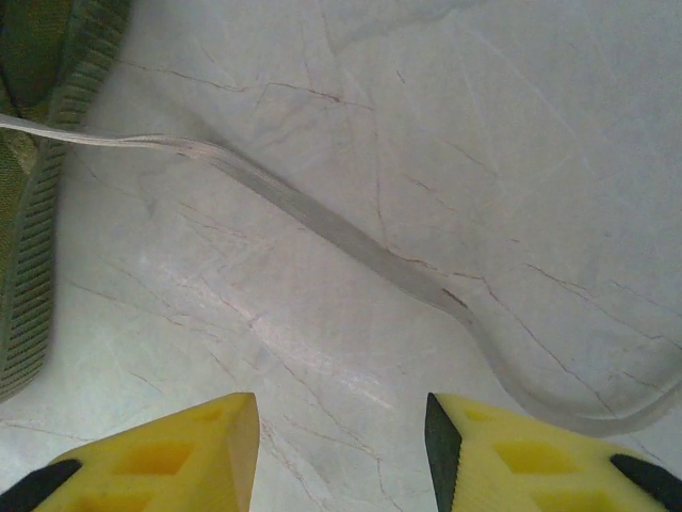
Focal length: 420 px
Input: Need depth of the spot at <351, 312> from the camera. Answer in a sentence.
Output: The depth is 6.4 in.
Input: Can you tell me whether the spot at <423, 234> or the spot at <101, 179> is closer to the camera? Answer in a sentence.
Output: That would be the spot at <423, 234>.
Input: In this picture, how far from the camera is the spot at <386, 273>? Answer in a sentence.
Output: It's 6.2 in away.
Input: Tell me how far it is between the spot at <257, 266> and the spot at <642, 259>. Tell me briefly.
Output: Somewhere around 5.4 in.
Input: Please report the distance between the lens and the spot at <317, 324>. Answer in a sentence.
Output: I'd say 6.6 in.
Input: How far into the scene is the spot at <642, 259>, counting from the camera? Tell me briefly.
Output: Estimated at 5.4 in.
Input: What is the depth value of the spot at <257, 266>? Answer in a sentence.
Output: Its depth is about 6.6 in.
